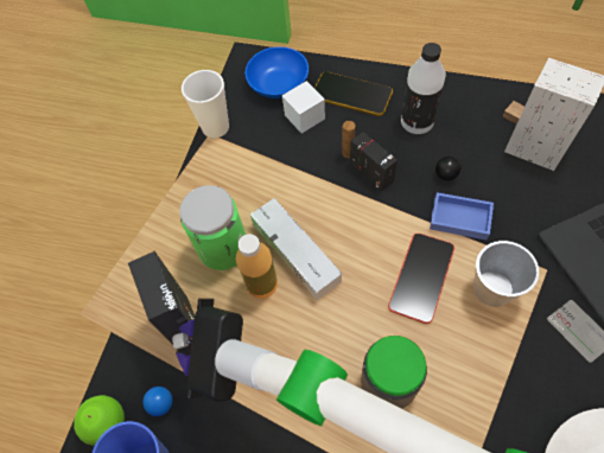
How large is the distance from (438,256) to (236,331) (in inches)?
15.15

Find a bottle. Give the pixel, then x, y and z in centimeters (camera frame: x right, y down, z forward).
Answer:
(256,267), at (-6.6, 6.0, 78.9)

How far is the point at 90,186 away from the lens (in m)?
1.845

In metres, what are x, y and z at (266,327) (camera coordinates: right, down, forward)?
(-0.057, 0.164, 0.863)

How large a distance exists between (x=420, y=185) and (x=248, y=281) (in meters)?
0.363

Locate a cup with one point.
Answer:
(209, 109)

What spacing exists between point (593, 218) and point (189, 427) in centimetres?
73.3

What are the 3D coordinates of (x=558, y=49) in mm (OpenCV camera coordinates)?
(929, -642, 2002)

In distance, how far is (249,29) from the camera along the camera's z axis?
6.830ft

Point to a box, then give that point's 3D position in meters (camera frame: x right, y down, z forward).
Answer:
(296, 249), at (-0.010, 0.038, 0.885)

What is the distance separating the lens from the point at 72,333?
62.77 inches

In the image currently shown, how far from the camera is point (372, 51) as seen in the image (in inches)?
80.95

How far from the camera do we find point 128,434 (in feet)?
2.420

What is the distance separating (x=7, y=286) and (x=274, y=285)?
1205 millimetres

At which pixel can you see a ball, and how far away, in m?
(447, 168), 0.939 m

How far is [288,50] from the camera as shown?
1.102m

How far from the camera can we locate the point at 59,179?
6.127 feet

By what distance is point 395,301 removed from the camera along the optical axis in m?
0.862
